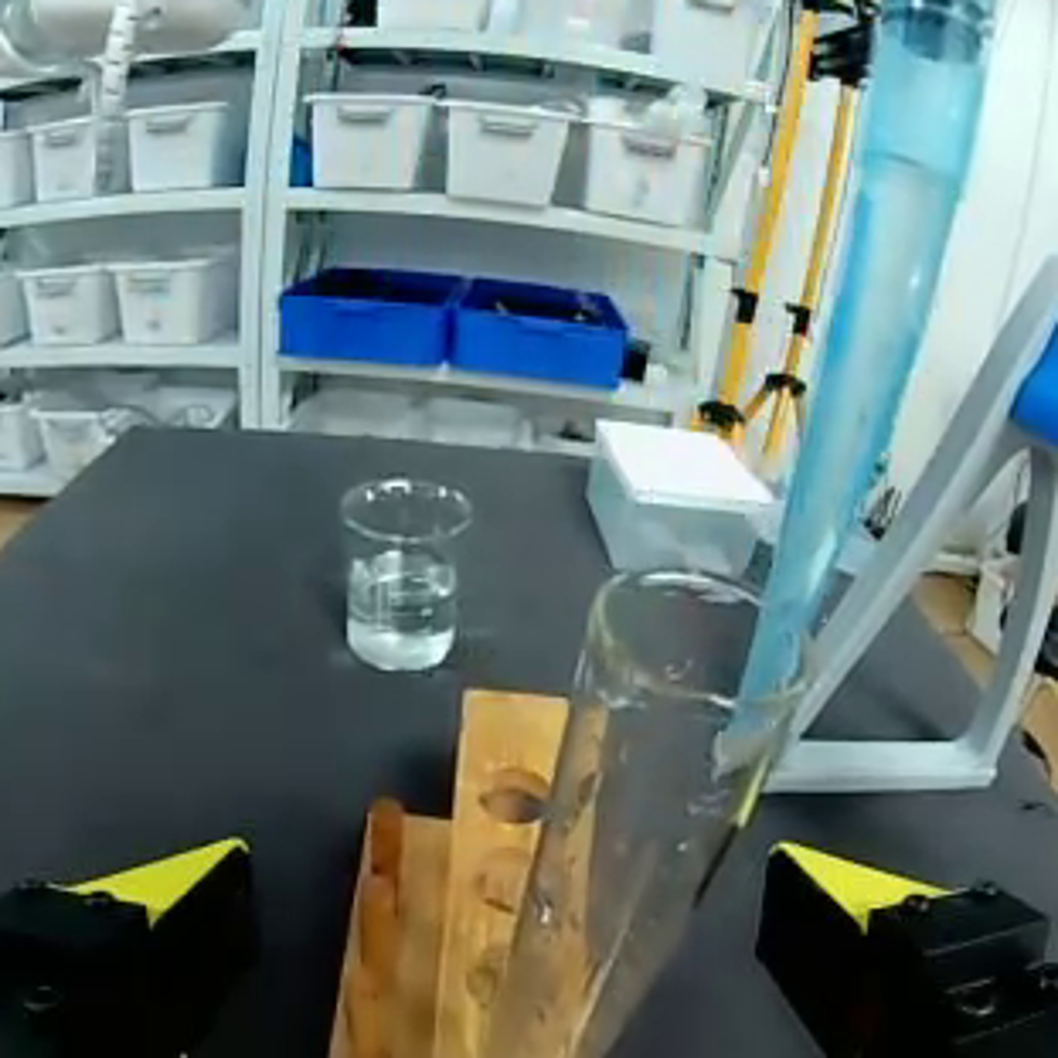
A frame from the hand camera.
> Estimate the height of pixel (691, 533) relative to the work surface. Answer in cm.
3.5 centimetres
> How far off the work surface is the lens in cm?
24.0 centimetres
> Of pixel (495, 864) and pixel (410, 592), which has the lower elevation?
pixel (410, 592)
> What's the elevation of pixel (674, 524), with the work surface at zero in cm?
4.1 centimetres
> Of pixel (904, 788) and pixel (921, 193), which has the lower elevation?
pixel (904, 788)
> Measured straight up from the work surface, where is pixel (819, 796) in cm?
0.0 centimetres
